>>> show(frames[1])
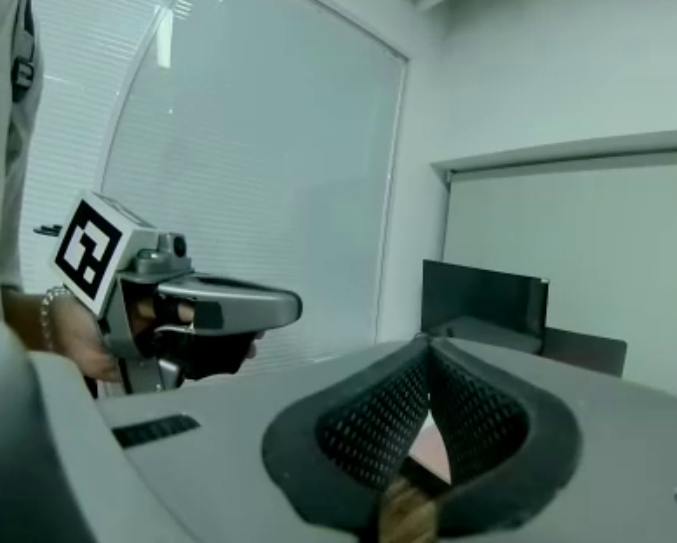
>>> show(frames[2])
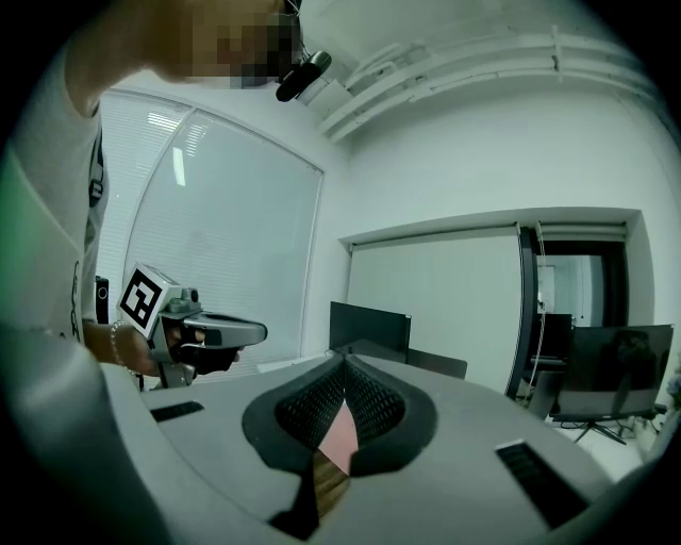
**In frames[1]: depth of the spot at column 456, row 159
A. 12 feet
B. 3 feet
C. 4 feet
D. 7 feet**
C

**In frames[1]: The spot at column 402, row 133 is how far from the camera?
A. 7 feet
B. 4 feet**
B

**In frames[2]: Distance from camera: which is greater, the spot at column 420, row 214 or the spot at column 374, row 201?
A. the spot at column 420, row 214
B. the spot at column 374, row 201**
B

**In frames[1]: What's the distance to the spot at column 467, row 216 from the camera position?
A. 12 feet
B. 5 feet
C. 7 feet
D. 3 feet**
B

